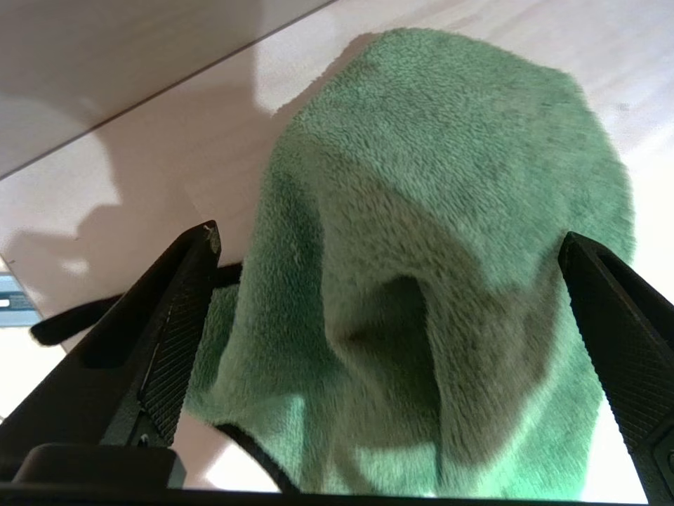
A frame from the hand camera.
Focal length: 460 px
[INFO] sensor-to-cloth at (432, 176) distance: 11.1 cm
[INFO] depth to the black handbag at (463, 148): Not found
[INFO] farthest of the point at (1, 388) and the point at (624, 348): The point at (1, 388)
